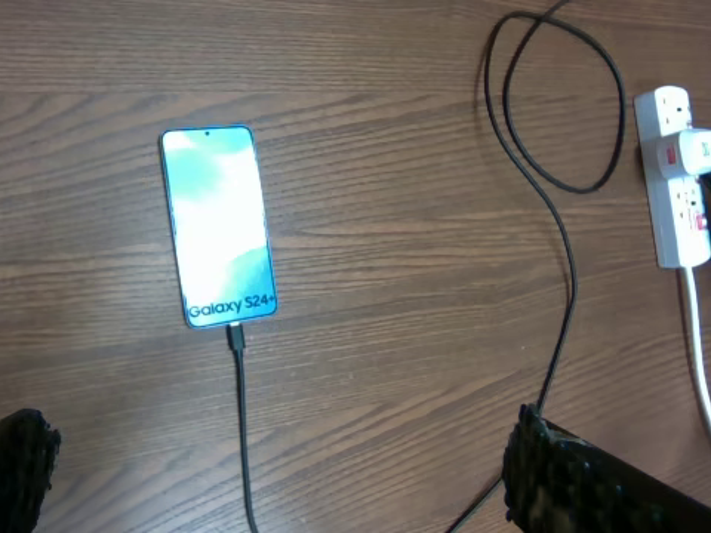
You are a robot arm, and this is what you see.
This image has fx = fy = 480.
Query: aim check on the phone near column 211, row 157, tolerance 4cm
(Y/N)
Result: N
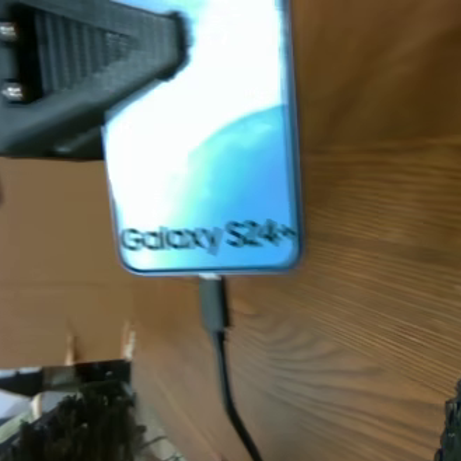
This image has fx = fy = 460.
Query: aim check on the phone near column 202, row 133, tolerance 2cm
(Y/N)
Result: N
